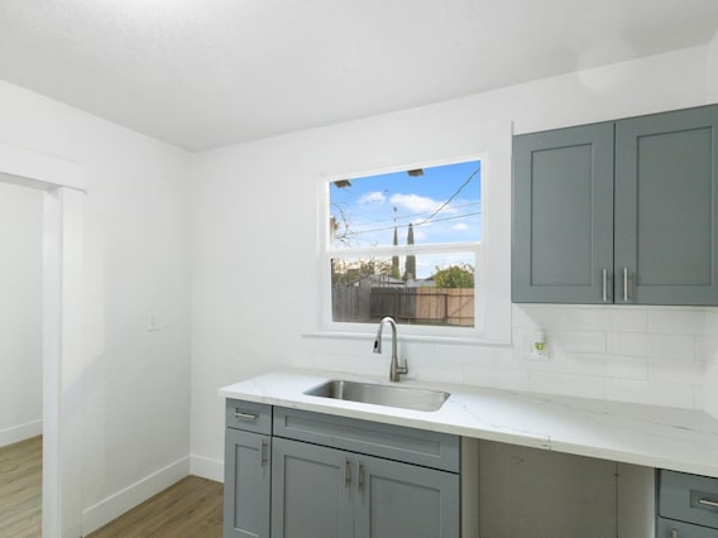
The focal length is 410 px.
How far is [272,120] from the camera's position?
2.63 metres

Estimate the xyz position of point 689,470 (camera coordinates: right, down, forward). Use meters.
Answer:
(1.08, 0.66, 1.34)

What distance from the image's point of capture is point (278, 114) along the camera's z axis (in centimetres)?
253

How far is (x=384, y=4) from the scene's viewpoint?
60.9 inches

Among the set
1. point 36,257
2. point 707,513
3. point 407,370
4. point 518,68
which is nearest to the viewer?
point 707,513

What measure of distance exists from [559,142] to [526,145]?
0.45 ft

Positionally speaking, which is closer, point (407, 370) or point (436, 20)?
point (436, 20)

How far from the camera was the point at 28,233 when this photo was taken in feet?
12.8

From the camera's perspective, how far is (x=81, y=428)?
2.44m

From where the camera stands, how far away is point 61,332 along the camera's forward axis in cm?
234

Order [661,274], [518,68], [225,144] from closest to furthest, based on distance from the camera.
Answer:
[661,274], [518,68], [225,144]

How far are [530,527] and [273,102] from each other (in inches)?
106

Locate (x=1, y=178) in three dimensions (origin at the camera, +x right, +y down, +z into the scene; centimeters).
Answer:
(-187, -47, 216)

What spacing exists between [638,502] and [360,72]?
7.65ft

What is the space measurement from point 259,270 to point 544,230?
189cm

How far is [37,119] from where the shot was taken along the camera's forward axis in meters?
2.24

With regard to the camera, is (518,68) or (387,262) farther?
(387,262)

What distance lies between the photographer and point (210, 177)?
125 inches

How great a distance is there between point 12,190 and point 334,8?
378 cm

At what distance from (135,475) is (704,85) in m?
3.87

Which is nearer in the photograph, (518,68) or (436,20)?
(436,20)

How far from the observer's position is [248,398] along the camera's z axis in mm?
2110

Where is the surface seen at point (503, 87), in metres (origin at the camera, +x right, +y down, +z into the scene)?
(0.78, -0.98, 2.22)
